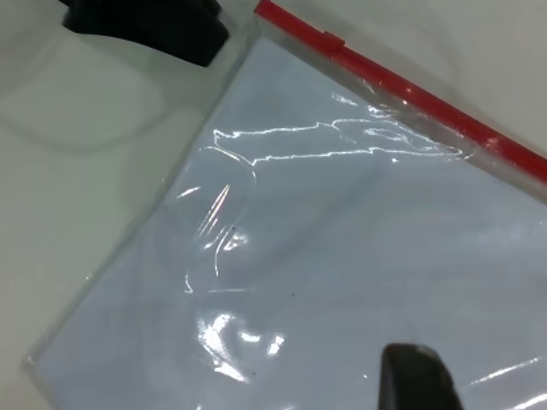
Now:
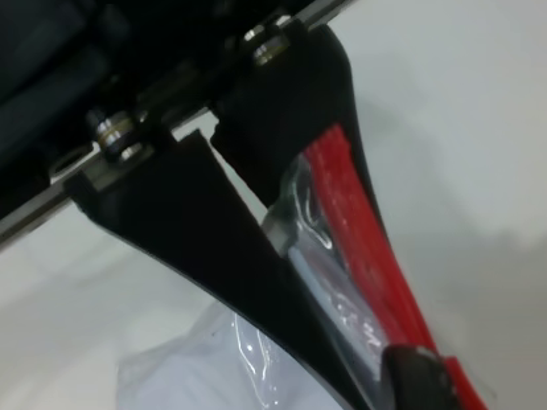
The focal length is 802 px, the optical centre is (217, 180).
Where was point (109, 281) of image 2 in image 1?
[65, 187]
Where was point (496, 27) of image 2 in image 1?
out of view
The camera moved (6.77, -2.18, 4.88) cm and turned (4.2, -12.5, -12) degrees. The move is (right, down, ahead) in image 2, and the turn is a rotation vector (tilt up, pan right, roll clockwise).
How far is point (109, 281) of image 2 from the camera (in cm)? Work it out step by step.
Same point in image 1: (65, 187)
Lens distortion: small
Corrected for the turn = (65, 187) rotated by (-4.2, 12.5, 12) degrees = (236, 232)
Disparity in x = 236 - 109 = 127 px
Pixels from centre = 236 - 217 = 19 px
Depth = (focal length · move right - pixels from centre · move ahead) / disparity = (802 · 6.77 - 19 · 4.88) / 127 = (5429.54 - 92.72) / 127 = 5336.82 / 127 = 42.0 cm
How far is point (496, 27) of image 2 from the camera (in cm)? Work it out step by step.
Same point in image 1: out of view, so can't triangulate
Depth by eye ≈ 37.5 cm
